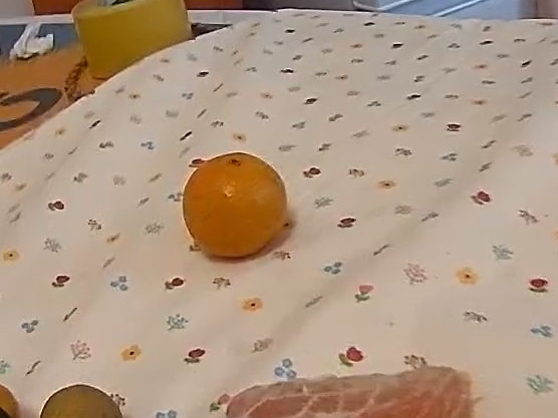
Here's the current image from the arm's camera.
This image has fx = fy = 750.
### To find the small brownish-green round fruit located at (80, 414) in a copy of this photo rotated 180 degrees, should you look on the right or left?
right

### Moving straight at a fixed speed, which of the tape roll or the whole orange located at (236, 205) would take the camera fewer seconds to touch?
the whole orange

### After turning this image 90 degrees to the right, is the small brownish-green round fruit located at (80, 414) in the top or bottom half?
top

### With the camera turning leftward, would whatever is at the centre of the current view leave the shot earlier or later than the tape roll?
earlier

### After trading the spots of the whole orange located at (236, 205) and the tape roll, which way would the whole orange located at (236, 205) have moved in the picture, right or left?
left

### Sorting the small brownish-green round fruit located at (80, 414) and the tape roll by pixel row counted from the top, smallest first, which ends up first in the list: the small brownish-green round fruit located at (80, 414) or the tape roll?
the tape roll

